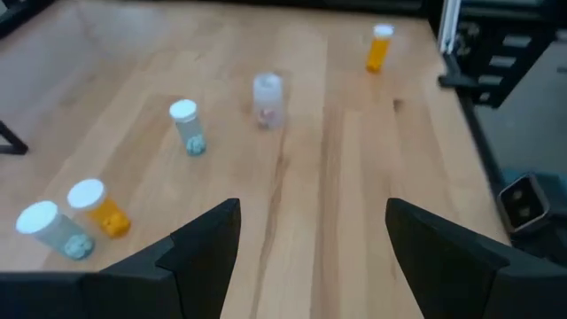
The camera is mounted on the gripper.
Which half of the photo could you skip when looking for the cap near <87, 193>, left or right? right
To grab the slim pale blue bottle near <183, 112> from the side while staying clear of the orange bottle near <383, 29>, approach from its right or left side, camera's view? left
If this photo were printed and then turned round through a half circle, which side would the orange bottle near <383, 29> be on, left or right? left
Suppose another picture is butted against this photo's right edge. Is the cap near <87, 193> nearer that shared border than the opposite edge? no
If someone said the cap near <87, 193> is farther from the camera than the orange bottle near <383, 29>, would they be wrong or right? wrong
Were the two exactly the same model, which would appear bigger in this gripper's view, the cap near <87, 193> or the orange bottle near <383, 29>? the cap
